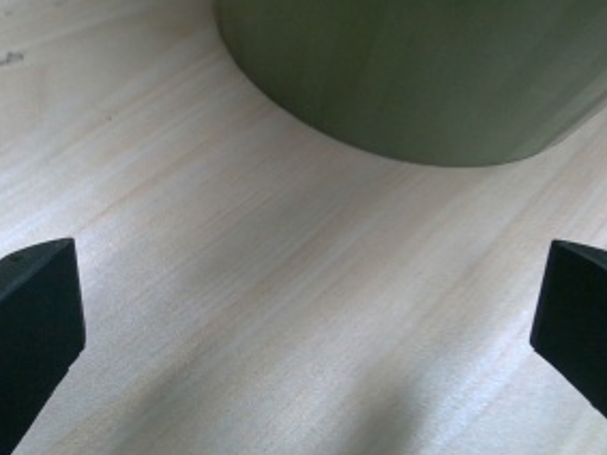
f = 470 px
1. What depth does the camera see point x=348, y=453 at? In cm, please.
approximately 11.9 cm
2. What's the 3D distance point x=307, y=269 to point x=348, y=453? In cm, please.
approximately 5.1 cm
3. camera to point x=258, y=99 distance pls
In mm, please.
approximately 170 mm
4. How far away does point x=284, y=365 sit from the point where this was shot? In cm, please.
approximately 12.7 cm
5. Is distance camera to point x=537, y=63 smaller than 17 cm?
yes
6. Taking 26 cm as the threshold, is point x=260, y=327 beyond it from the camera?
no
